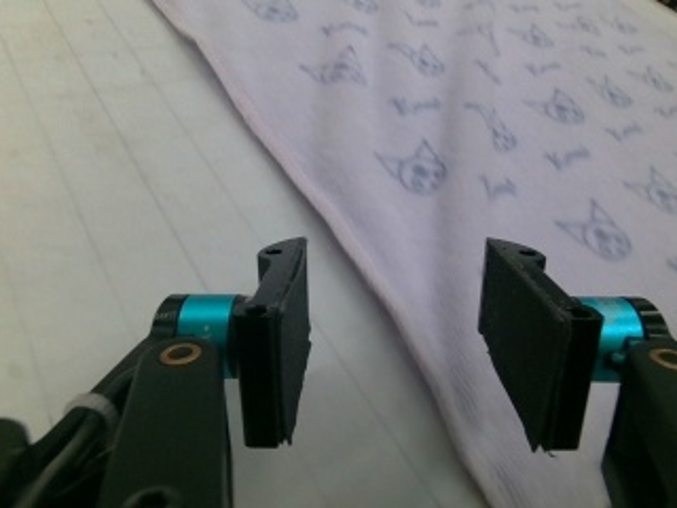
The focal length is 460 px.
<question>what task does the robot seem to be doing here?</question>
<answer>Handling or folding a cloth</answer>
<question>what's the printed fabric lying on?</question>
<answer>The printed fabric is lying on a white surface with faint lines.</answer>
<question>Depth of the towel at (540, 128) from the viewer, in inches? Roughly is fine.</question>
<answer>8 inches</answer>
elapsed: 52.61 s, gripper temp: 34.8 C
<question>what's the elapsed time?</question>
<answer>The elapsed time is 52.61 s.</answer>
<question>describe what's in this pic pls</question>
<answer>Two black gripper fingers with teal parts are open above a pale cloth printed with blue cartoon faces, spread on a white lined surface.</answer>
